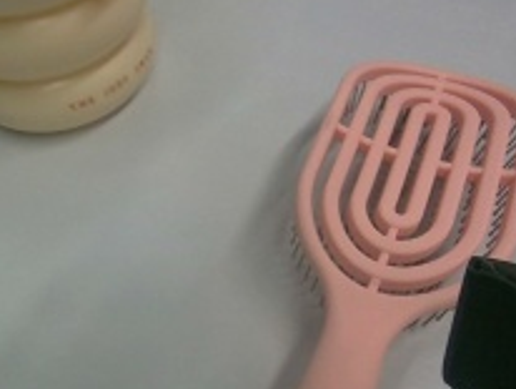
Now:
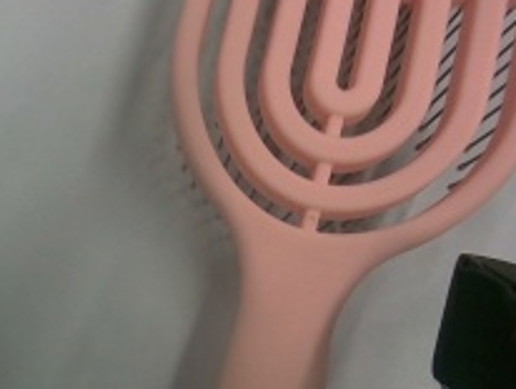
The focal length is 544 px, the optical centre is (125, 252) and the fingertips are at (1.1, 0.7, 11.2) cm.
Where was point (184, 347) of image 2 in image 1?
[276, 376]
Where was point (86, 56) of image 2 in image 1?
[235, 190]
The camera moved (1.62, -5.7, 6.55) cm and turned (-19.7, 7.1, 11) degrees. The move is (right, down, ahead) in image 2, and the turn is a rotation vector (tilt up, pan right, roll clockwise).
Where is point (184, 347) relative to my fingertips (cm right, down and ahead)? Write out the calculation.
In image 1: (276, 376)
Lens distortion: small
With the camera's turn undone = (276, 376) rotated by (19.7, -7.1, -11) degrees = (206, 163)
Disparity in y = 163 - 347 = -184 px
Pixels from centre = 163 - 252 = -89 px
Depth = (focal length * move down - pixels from centre * move ahead) / disparity = (544 * (-5.7) - (-89) * 6.55) / (-184) = (-3100.8 - (-582.95)) / (-184) = -2517.85 / (-184) = 13.7 cm
Right of the camera = (x - centre x) * depth / focal length = (184 - 125) * 13.7 / 544 = 1.5 cm
Down from the camera = (y - centre y) * depth / focal length = (347 - 252) * 13.7 / 544 = 2.4 cm
Offset = (right, down, depth) - fingertips = (1.5, 2.4, 13.7) - (1.1, 0.7, 11.2) = (0.4, 1.7, 2.5) cm
Between the fingers? no
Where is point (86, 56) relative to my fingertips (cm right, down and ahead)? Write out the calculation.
In image 1: (235, 190)
Lens distortion: small
With the camera's turn undone = (235, 190) rotated by (19.7, -7.1, -11) degrees = (140, -28)
Disparity in y = -28 - 56 = -84 px
Pixels from centre = -28 - 252 = -280 px
Depth = (focal length * move down - pixels from centre * move ahead) / disparity = (544 * (-5.7) - (-280) * 6.55) / (-84) = (-3100.8 - (-1834)) / (-84) = -1266.8 / (-84) = 15.1 cm
Right of the camera = (x - centre x) * depth / focal length = (86 - 125) * 15.1 / 544 = -1.1 cm
Down from the camera = (y - centre y) * depth / focal length = (56 - 252) * 15.1 / 544 = -5.4 cm
Offset = (right, down, depth) - fingertips = (-1.1, -5.4, 15.1) - (1.1, 0.7, 11.2) = (-2.2, -6.1, 3.9) cm
Between the fingers? no
